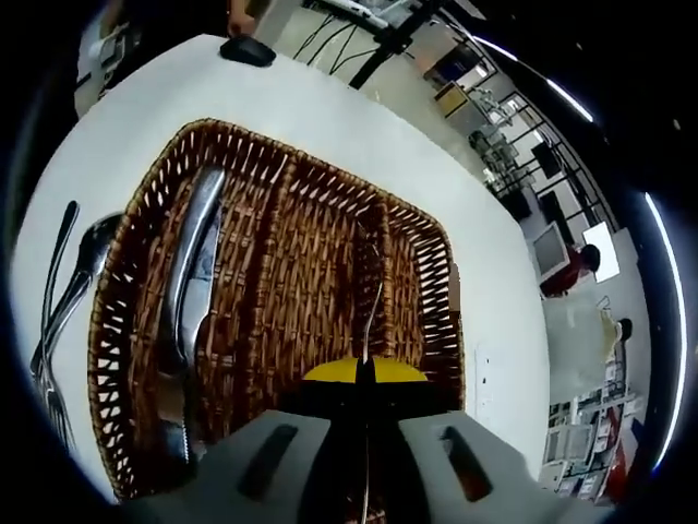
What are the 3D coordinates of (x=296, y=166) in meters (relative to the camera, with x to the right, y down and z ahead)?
(-0.049, -0.067, 0.161)

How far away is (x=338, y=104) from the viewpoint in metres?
0.312

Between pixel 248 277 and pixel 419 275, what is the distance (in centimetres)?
17.1

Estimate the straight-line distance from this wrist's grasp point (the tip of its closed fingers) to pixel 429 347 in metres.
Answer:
0.099

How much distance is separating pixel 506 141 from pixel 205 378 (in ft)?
20.899

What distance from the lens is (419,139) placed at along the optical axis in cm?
43.9

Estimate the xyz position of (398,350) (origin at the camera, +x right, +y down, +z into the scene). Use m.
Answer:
(0.033, 0.085, 0.192)

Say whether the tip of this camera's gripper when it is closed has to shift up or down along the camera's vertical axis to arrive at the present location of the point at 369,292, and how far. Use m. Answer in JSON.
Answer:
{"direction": "up", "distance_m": 0.028}

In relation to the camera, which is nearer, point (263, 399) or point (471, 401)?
point (263, 399)

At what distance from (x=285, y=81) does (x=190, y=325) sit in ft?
1.129

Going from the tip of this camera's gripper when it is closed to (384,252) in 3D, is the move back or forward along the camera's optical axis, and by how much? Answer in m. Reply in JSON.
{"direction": "forward", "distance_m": 0.042}

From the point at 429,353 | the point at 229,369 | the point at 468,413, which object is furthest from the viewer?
the point at 468,413

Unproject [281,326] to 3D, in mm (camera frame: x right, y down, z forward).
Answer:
(-53, 48, 143)

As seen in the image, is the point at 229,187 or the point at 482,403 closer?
the point at 229,187

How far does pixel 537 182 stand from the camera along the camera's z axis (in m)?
4.080

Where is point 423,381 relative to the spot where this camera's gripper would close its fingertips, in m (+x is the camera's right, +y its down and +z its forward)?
(0.014, -0.004, -0.046)

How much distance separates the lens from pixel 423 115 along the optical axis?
3310 millimetres

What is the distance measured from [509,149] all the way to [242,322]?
6063 mm

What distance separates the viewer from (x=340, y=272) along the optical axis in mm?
189

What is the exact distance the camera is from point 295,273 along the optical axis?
165mm

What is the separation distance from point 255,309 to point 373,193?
13.2 centimetres

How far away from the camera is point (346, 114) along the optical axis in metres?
0.311

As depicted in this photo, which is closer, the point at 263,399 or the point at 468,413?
the point at 263,399

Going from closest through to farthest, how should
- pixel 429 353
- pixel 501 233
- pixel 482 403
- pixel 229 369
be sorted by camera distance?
pixel 229 369, pixel 429 353, pixel 482 403, pixel 501 233

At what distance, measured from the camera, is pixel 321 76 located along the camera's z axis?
32.4 centimetres

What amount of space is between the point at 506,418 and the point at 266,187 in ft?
1.688

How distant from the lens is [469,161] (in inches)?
148.52
